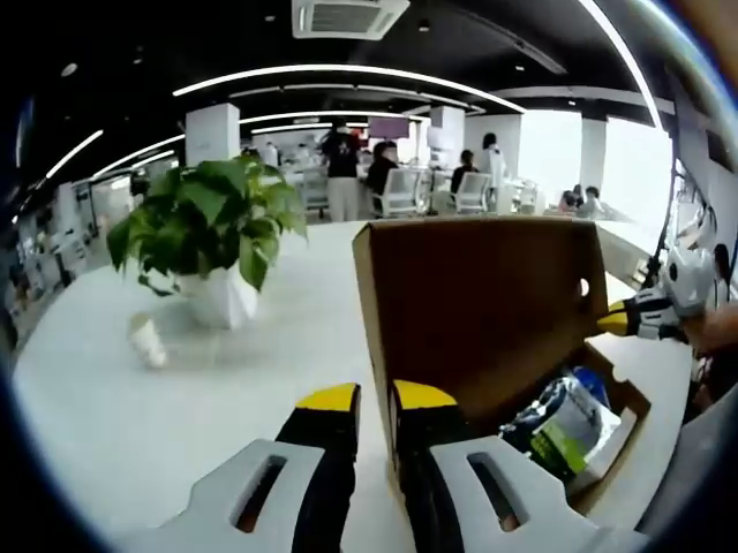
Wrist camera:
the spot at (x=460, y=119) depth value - 5.42 m
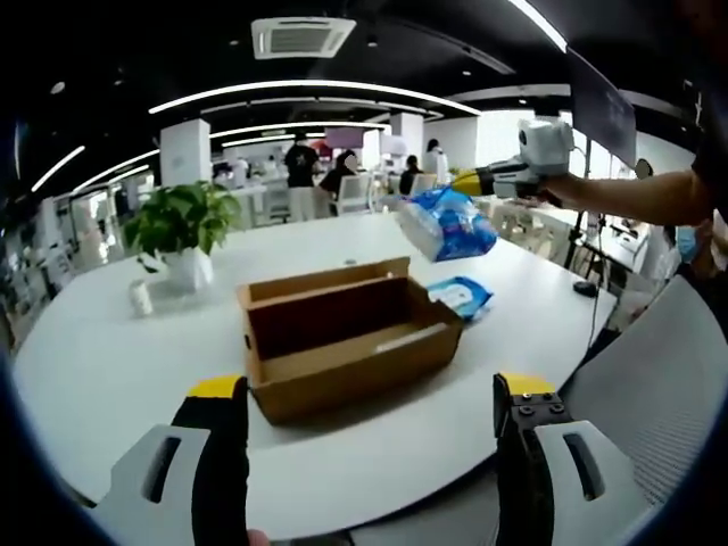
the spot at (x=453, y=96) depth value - 4.55 m
